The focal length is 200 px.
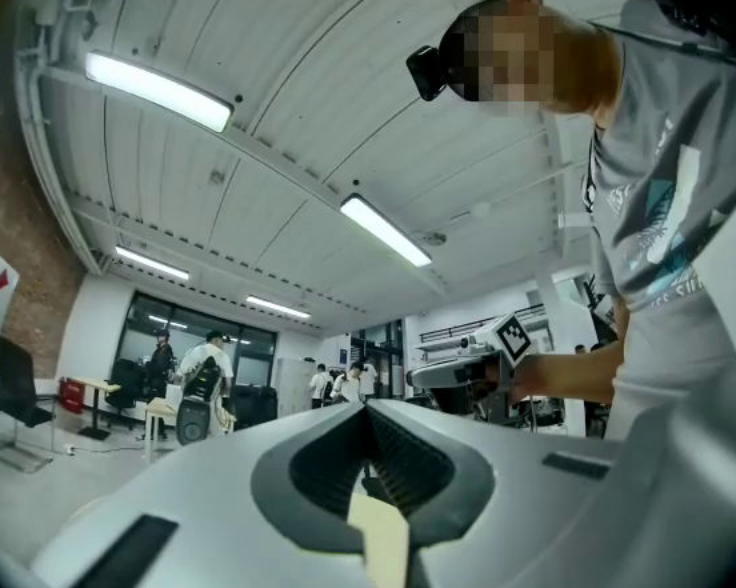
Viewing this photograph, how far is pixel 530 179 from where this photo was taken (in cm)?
162.7

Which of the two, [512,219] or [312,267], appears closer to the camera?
[512,219]

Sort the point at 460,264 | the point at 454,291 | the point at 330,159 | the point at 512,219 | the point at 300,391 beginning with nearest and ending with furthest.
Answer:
1. the point at 330,159
2. the point at 512,219
3. the point at 460,264
4. the point at 454,291
5. the point at 300,391

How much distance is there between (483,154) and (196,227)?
11.424 feet

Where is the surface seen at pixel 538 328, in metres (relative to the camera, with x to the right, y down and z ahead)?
(2.440, 0.479, 2.351)

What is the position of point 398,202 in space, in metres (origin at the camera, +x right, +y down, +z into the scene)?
(0.321, -0.992, 2.049)

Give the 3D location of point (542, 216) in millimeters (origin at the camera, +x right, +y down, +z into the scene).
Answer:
(2254, -1030, 2048)

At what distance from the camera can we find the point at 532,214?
2.038m

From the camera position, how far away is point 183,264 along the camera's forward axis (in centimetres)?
293.7

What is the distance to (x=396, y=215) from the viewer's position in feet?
7.265

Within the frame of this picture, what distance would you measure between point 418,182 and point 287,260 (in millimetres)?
2178

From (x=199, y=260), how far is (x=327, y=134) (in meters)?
2.682

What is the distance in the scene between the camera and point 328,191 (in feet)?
6.031

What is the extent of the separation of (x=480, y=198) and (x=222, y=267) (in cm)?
375.3

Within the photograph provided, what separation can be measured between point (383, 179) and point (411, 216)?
23.62 inches

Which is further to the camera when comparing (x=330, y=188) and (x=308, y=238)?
(x=308, y=238)

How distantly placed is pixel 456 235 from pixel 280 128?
2.299m

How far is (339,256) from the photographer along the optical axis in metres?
2.928

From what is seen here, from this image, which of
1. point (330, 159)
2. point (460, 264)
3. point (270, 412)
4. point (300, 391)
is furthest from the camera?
point (300, 391)

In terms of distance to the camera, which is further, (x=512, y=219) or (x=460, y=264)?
(x=460, y=264)

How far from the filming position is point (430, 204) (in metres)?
2.064

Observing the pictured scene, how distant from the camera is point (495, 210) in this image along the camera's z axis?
206.6cm

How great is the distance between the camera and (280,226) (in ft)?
7.651
